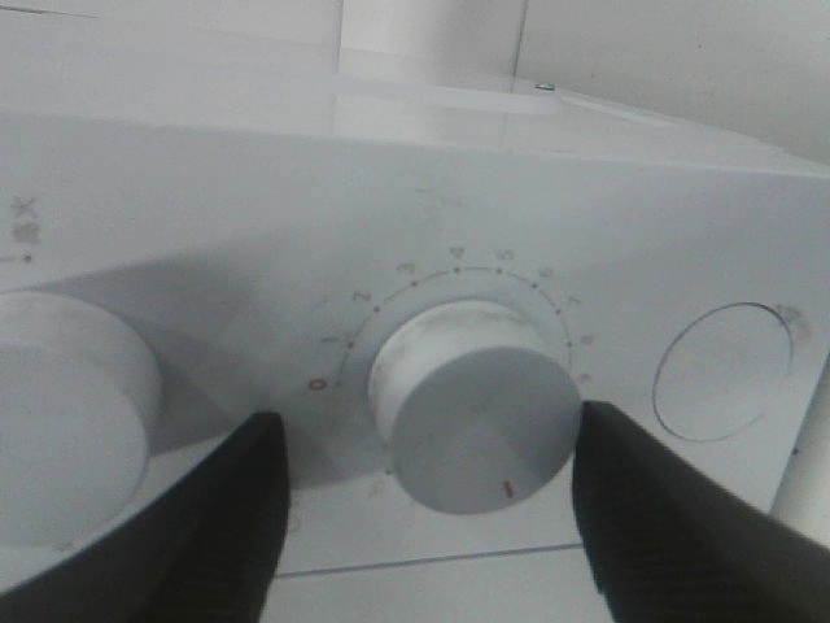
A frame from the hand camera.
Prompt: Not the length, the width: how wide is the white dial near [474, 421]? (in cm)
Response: 3.4

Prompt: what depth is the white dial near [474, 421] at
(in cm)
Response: 11.4

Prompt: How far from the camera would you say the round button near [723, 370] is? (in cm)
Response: 14.4

